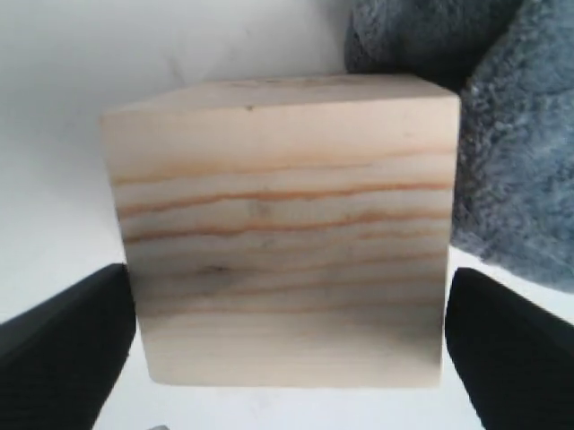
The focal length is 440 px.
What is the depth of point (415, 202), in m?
0.098
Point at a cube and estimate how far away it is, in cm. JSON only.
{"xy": [287, 224], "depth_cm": 10.3}
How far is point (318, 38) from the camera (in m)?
0.167
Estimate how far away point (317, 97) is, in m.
0.104
